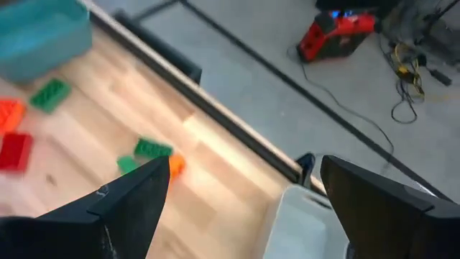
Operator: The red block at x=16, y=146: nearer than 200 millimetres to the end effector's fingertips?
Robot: nope
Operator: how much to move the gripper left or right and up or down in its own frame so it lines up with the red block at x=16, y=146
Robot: 352 millimetres to the left, 104 millimetres down
